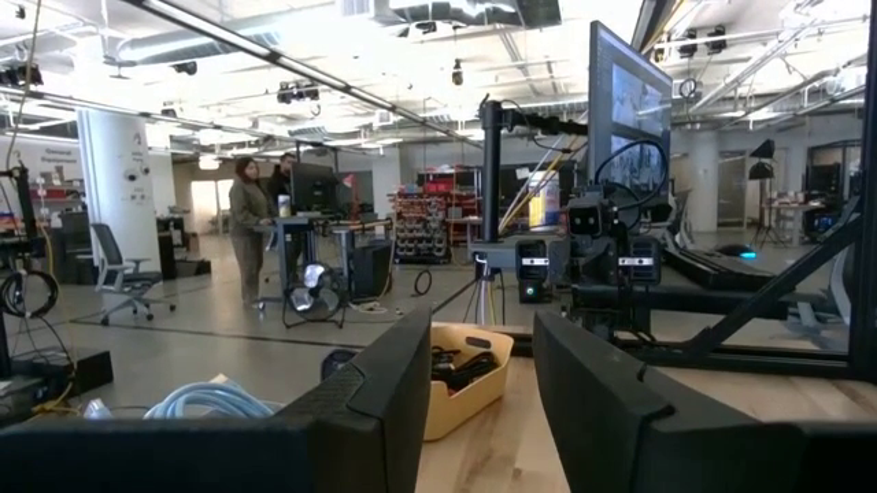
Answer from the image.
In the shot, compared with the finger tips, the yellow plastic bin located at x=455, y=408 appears lower.
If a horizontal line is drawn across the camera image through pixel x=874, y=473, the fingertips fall above it.
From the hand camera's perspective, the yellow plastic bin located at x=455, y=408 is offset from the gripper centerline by 0.260 meters down.
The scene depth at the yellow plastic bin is 0.466 meters.
